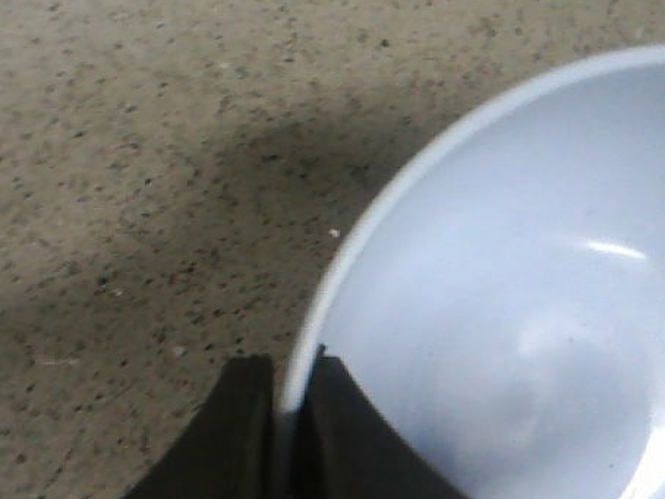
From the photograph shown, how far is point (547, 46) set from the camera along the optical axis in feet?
0.927

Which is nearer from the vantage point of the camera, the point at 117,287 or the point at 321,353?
the point at 321,353

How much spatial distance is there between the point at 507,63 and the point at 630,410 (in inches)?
5.94

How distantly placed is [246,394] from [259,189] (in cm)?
14.6

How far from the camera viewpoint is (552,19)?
28.5 centimetres

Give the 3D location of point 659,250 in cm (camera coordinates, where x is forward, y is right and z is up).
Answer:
(16.4, 7.1, 0.0)

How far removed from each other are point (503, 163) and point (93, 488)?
0.157 m

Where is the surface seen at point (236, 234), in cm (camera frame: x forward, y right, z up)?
(23.8, -3.2, 0.5)

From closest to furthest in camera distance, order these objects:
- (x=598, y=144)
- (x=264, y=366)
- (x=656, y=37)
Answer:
(x=264, y=366)
(x=598, y=144)
(x=656, y=37)

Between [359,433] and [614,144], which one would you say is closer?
[359,433]

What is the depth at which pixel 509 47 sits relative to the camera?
10.94 inches

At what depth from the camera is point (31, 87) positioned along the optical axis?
22.6cm

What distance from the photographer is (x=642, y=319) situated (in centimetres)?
16.8

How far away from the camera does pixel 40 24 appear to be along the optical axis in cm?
23.0

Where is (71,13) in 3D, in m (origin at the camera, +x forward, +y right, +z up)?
(0.233, -0.087, 0.078)

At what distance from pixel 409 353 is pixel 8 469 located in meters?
0.132

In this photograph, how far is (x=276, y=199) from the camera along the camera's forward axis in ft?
0.801

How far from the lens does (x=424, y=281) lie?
15.0 centimetres

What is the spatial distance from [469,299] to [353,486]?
84 mm

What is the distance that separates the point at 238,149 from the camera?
243mm

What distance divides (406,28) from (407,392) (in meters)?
0.158

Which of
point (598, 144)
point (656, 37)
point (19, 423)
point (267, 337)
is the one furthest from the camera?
point (656, 37)

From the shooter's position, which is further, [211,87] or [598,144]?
[211,87]
